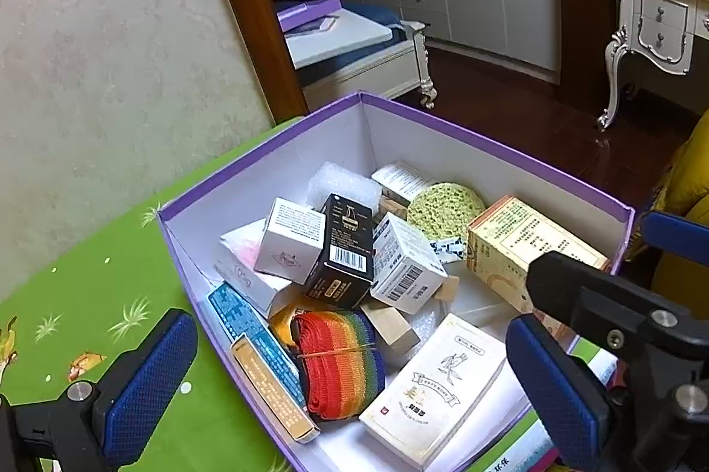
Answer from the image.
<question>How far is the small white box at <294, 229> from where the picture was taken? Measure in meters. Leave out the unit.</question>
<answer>0.220</answer>
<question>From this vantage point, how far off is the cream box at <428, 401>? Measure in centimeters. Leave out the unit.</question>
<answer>18.5</answer>
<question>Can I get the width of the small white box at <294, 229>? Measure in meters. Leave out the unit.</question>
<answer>0.035</answer>
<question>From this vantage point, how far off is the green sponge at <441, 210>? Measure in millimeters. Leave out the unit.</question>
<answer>289</answer>
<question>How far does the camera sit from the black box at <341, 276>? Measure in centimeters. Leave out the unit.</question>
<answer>21.7</answer>
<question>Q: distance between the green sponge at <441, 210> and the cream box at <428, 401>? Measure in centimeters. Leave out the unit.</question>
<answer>15.0</answer>
